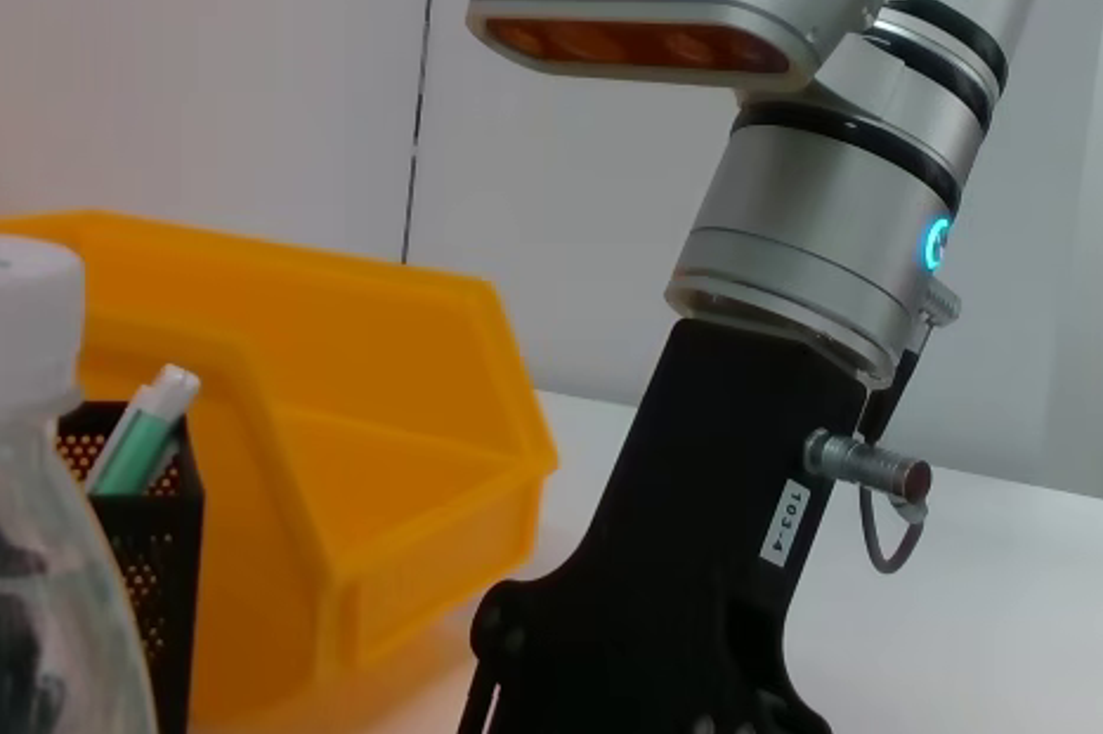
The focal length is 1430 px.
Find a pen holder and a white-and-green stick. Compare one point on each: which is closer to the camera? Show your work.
Pen holder: pixel (168, 595), depth ≈ 30.5 cm
White-and-green stick: pixel (138, 430), depth ≈ 34.4 cm
Compare the depths: 30.5 < 34.4
Closer: pen holder
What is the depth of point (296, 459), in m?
0.394
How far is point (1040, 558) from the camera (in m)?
0.662
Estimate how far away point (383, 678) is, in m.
0.471
